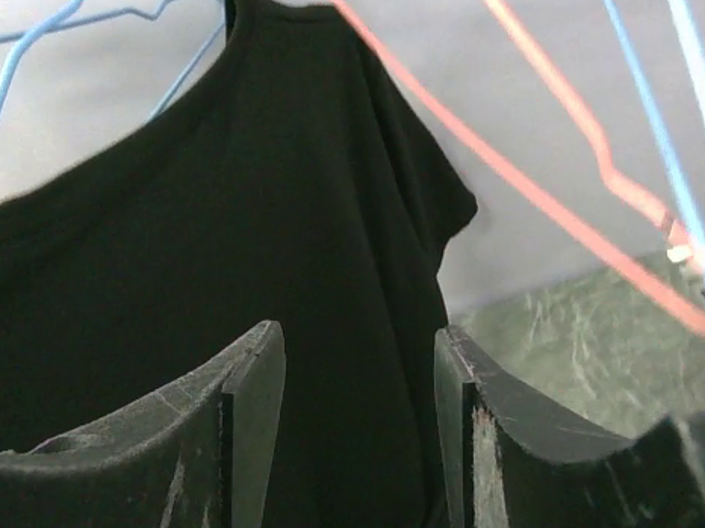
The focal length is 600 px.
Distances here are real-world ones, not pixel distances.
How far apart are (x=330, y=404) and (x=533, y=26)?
35.9 cm

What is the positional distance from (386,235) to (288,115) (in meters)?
0.12

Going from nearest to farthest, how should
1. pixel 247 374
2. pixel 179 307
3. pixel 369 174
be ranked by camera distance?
1. pixel 247 374
2. pixel 179 307
3. pixel 369 174

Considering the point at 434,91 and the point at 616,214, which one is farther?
the point at 616,214

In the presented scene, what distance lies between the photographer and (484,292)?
0.71 m

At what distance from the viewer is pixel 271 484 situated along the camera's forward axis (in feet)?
1.33

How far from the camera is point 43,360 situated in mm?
277

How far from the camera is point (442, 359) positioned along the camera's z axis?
139mm

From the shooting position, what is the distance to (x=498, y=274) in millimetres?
693

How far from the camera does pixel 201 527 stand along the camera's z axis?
87mm

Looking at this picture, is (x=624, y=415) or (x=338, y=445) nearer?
(x=338, y=445)

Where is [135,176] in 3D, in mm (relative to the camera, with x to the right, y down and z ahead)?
(-103, -42, 287)

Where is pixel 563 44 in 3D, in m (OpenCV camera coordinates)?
(0.187, -0.194, 0.515)

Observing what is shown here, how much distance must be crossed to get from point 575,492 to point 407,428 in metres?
0.42

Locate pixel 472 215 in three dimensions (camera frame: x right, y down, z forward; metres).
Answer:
(0.122, -0.049, 0.596)

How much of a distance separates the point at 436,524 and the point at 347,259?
25.6cm

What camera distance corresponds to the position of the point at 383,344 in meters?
0.42

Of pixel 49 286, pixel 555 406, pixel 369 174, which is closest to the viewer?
pixel 555 406

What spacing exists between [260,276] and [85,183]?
0.369 feet

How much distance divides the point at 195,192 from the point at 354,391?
0.19 metres

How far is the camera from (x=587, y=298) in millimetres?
666

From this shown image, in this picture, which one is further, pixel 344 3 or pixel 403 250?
pixel 344 3

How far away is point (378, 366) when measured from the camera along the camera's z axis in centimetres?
42.7
